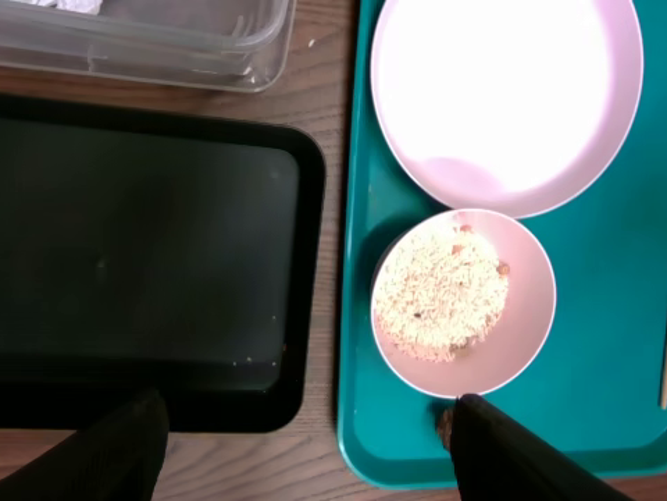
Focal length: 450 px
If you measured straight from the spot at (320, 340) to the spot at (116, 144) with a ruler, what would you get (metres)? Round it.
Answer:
around 0.19 m
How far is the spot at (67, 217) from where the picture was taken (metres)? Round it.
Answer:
around 0.27 m
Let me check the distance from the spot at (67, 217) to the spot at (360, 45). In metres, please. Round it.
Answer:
around 0.21 m
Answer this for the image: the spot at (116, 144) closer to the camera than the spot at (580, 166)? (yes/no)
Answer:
yes
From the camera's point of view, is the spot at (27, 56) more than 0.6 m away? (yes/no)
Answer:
no
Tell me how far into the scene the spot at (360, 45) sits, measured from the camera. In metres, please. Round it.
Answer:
around 0.29 m
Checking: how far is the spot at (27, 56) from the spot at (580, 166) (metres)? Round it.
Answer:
around 0.36 m
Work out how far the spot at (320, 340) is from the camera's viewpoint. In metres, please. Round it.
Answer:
around 0.32 m
